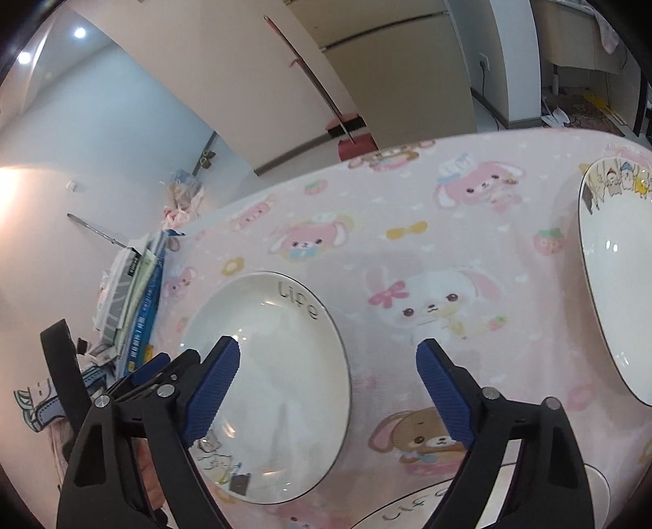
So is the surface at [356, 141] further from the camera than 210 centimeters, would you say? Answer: no
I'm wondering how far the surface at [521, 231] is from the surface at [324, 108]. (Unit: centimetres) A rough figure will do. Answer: 139 centimeters
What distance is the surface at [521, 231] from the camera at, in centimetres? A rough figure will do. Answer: 14 centimeters
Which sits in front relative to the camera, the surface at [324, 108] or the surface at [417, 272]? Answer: the surface at [417, 272]
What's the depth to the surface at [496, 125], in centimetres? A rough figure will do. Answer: 95 centimeters
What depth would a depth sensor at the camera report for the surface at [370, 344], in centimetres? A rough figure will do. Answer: 17 centimeters
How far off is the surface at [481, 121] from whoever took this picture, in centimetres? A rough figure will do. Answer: 101 centimeters
